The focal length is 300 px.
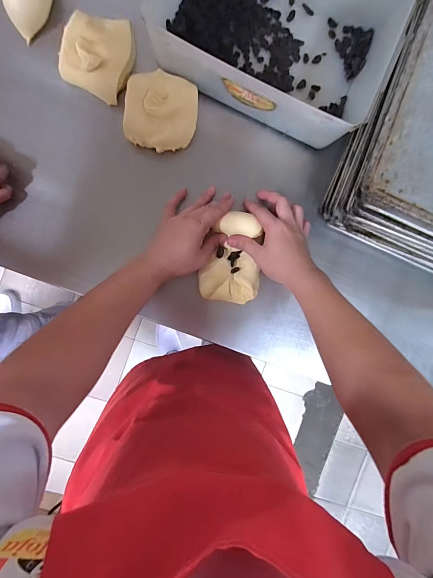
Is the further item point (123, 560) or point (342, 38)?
point (342, 38)

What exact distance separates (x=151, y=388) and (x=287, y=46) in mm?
630

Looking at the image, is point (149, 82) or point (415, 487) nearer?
point (415, 487)

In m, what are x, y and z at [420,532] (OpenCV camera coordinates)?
(0.142, 0.169, 0.210)

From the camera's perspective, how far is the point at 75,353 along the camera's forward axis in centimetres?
32.5

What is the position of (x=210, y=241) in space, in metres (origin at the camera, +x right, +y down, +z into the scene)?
(-0.009, -0.075, 0.476)

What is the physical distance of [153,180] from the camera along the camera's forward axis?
55.5 centimetres

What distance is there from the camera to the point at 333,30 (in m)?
0.522

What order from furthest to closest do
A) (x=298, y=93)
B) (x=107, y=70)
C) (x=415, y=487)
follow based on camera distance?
(x=298, y=93)
(x=107, y=70)
(x=415, y=487)

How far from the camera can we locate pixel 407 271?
1.808ft

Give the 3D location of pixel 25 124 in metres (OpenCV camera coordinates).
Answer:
(-0.308, -0.265, 0.486)

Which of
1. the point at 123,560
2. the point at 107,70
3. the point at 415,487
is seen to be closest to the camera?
the point at 123,560

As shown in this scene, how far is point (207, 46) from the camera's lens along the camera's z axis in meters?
0.484

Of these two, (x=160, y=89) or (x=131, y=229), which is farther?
(x=131, y=229)

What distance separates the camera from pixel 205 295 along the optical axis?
49.9 cm

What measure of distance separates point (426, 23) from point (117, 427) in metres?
0.716

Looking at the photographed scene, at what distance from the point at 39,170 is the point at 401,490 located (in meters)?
0.613

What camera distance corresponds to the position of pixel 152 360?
0.737 meters

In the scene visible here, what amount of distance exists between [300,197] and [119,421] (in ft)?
1.585

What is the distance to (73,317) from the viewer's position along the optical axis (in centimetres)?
33.5

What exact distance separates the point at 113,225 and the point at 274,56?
0.401 meters

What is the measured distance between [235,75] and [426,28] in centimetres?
25.6

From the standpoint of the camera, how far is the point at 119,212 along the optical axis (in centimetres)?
54.7
